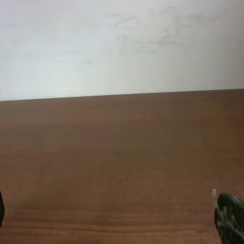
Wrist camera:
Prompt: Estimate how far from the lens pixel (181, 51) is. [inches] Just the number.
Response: 22.6

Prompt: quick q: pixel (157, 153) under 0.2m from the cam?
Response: No.

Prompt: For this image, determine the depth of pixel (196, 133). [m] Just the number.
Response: 0.443

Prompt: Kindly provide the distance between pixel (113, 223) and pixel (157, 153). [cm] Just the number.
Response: 15.7

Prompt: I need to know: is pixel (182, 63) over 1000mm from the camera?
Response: No.

